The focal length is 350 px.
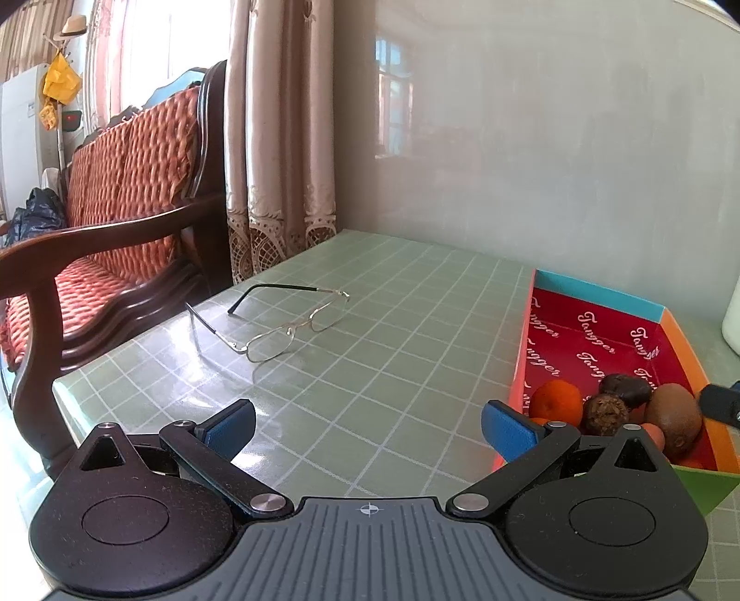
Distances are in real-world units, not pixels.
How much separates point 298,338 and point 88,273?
3.570 feet

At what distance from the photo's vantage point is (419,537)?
0.052 metres

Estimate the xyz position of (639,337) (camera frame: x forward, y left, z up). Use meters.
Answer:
(0.300, -0.301, -0.020)

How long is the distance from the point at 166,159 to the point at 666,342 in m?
0.966

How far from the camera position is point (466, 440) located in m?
0.214

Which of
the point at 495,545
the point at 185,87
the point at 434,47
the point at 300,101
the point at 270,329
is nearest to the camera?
the point at 495,545

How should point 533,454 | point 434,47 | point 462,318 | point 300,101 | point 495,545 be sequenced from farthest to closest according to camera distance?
point 300,101, point 434,47, point 462,318, point 533,454, point 495,545

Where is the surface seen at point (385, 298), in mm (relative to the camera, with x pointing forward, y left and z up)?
(390, -18, 24)

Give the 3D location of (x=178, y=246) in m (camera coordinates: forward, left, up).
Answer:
(0.666, 0.420, 0.160)

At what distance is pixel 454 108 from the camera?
19.04 inches

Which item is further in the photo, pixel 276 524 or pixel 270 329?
pixel 270 329

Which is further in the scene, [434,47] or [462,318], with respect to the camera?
[434,47]

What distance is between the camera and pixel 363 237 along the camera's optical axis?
587 mm

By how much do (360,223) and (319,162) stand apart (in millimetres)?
151

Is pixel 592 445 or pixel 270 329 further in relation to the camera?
pixel 270 329

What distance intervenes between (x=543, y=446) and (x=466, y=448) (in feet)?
0.456

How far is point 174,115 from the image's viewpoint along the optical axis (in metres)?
0.626

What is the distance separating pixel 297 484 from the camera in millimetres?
183

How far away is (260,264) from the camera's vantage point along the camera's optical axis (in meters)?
0.622

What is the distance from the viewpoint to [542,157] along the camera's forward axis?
44.8cm

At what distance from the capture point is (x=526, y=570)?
0.136ft

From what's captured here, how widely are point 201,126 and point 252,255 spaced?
326mm

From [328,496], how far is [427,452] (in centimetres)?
6.8
